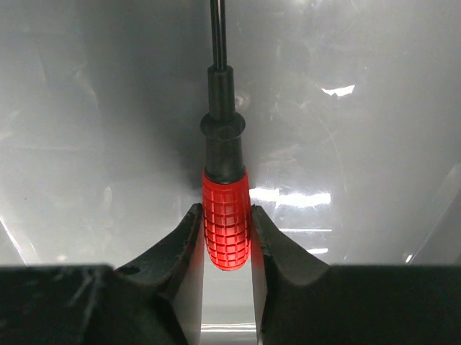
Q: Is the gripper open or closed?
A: Closed on an object.
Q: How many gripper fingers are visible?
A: There are two gripper fingers.
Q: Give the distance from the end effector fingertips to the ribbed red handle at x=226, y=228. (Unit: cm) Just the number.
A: 1.2
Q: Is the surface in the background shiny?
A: Yes, it's shiny.
